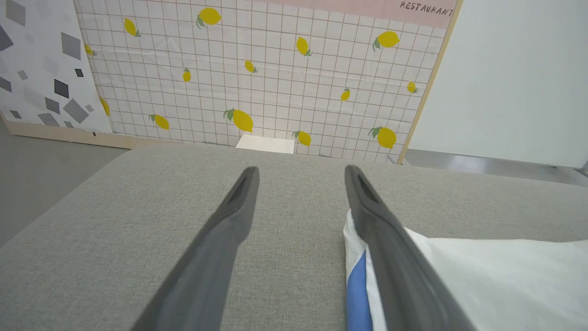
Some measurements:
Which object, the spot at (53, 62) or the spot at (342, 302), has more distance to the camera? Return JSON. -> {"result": "spot at (53, 62)"}
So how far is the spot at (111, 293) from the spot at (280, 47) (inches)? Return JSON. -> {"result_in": 31.4}
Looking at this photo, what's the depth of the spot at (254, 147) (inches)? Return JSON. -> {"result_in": 35.3}
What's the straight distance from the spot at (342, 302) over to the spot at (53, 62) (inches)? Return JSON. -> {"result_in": 50.5}
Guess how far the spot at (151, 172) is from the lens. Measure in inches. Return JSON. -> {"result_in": 14.0}
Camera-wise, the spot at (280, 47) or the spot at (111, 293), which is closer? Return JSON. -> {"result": "spot at (111, 293)"}
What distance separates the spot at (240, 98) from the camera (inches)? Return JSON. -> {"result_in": 35.3}
